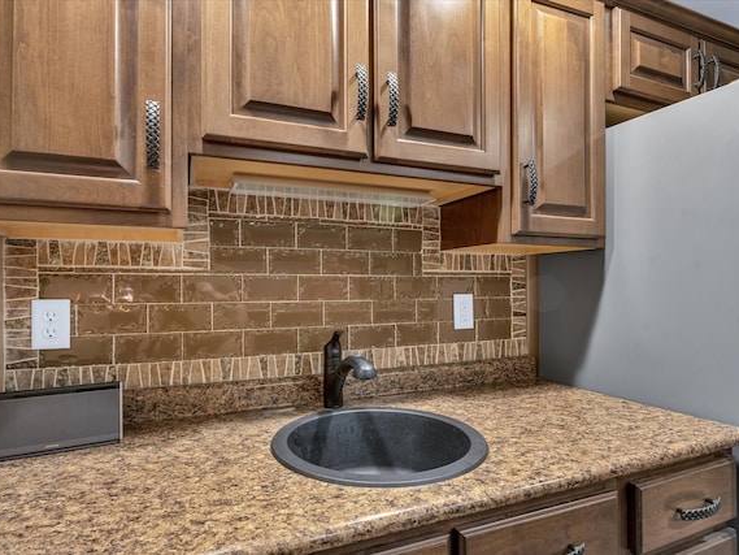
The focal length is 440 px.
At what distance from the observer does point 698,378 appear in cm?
122

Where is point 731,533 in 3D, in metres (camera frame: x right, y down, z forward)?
(0.90, 0.64, 1.12)

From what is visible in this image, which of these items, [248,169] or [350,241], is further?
[350,241]

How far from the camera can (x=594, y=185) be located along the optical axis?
1.38m

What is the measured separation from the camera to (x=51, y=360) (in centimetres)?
108

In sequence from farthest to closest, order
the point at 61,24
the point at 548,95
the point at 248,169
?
the point at 548,95
the point at 248,169
the point at 61,24

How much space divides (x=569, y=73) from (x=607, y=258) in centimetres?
59

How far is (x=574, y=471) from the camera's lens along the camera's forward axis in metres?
0.87

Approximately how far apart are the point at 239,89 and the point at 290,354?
29.6 inches

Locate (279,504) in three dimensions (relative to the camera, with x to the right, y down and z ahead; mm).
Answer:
(-151, 381, 733)

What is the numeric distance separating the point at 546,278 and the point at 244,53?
130cm

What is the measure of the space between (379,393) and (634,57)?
139cm

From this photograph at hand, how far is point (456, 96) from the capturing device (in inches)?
44.9

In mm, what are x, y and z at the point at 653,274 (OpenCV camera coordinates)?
(841, -8, 1319)

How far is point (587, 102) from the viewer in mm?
1367

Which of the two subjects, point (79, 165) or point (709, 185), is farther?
point (709, 185)

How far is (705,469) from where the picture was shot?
3.49 ft

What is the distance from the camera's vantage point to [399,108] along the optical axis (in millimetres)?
1084

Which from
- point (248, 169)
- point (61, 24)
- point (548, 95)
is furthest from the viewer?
point (548, 95)

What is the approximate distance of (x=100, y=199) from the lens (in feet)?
2.71

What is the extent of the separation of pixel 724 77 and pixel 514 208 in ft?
3.66

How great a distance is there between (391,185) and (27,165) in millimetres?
827

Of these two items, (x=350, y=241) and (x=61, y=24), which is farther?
(x=350, y=241)
